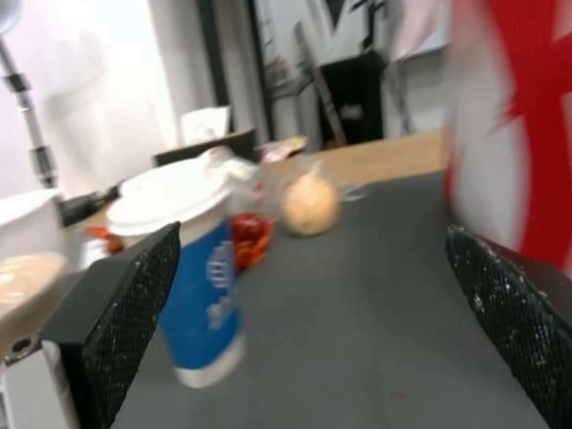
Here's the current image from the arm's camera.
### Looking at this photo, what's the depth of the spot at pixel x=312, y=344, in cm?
Approx. 26 cm

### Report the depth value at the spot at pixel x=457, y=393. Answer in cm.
Approx. 20 cm

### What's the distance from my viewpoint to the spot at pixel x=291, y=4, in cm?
Approx. 250 cm

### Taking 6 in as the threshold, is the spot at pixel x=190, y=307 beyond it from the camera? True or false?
True

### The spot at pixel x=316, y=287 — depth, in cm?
Approx. 33 cm

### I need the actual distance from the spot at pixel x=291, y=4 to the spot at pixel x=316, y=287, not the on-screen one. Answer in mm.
Approx. 2529 mm

